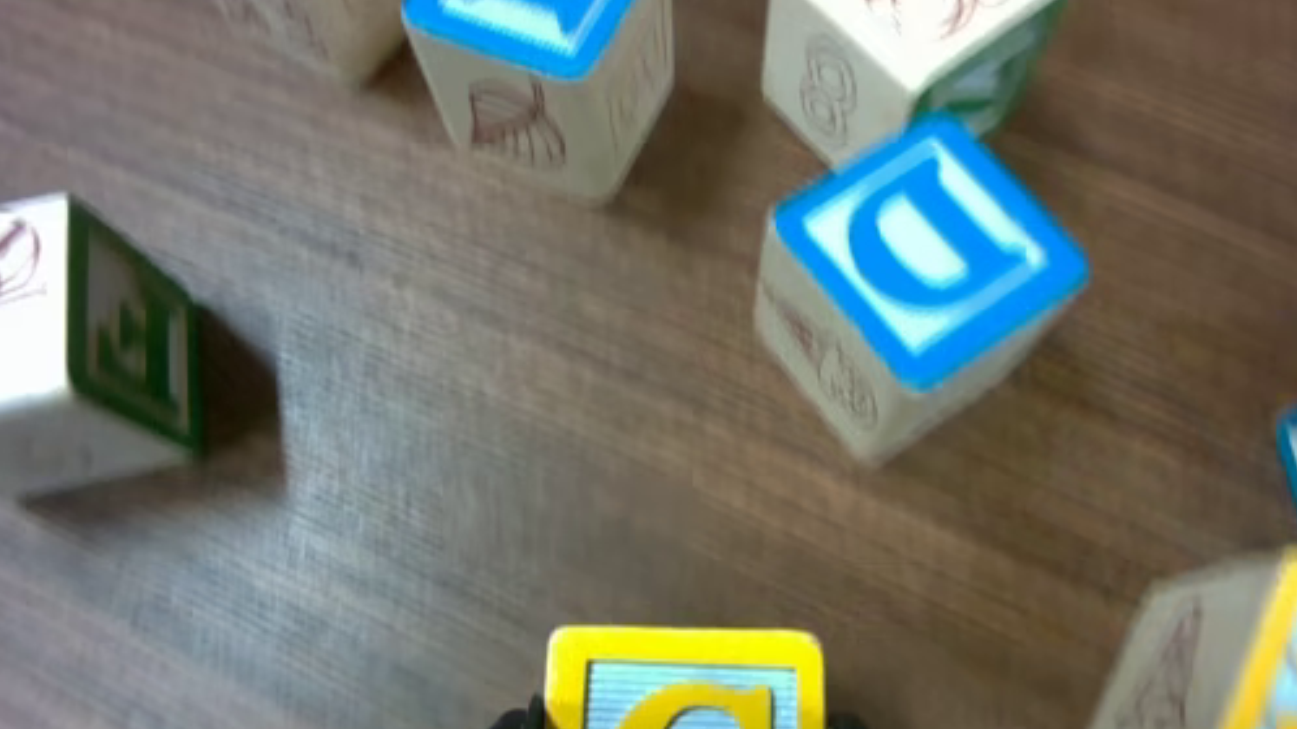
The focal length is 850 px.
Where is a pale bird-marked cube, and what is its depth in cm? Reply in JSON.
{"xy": [29, 378], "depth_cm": 10.2}
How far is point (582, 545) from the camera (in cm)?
12.4
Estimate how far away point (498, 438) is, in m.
0.129
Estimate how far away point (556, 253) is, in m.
0.139
